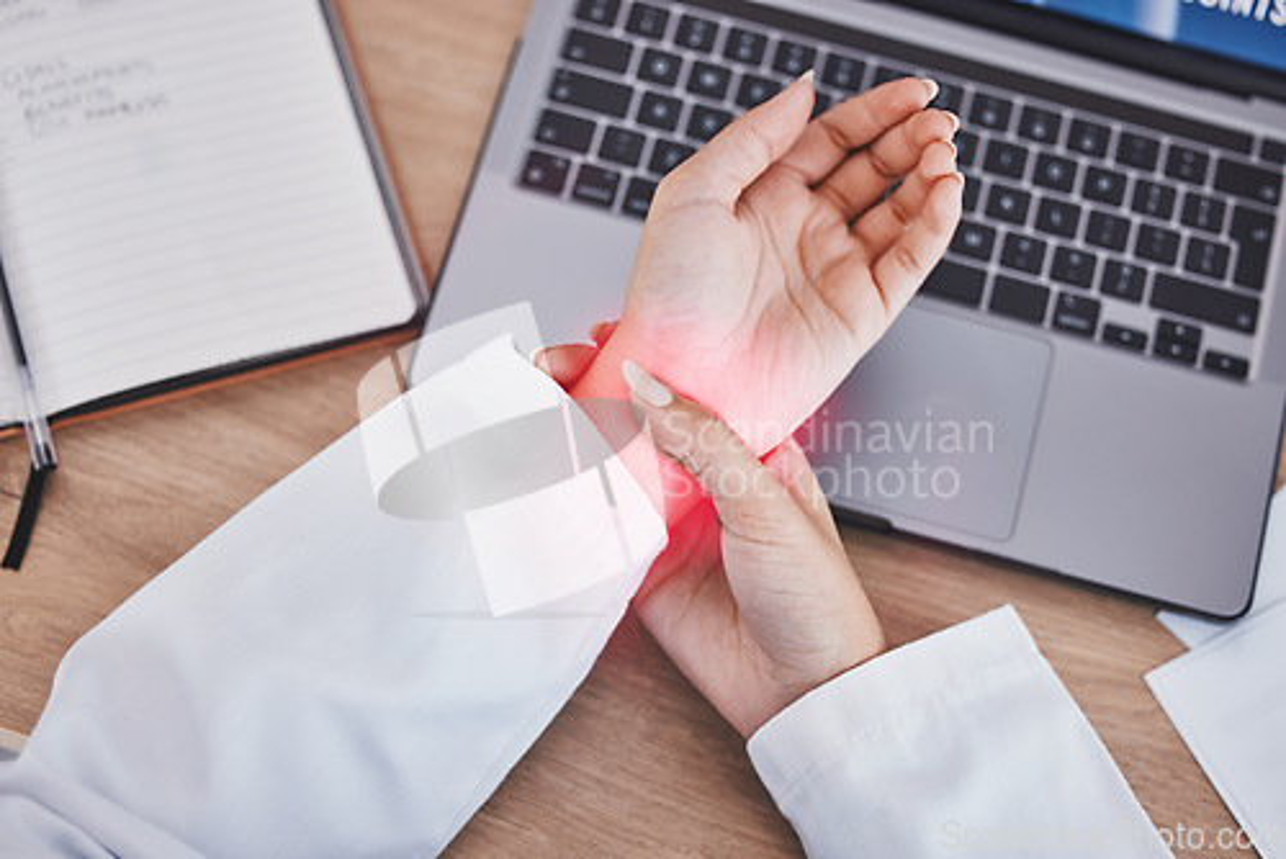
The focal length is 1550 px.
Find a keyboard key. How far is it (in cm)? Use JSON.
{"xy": [1204, 304], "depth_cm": 50.4}
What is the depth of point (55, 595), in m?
0.480
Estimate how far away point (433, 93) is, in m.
0.529
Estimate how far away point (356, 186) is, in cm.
50.4
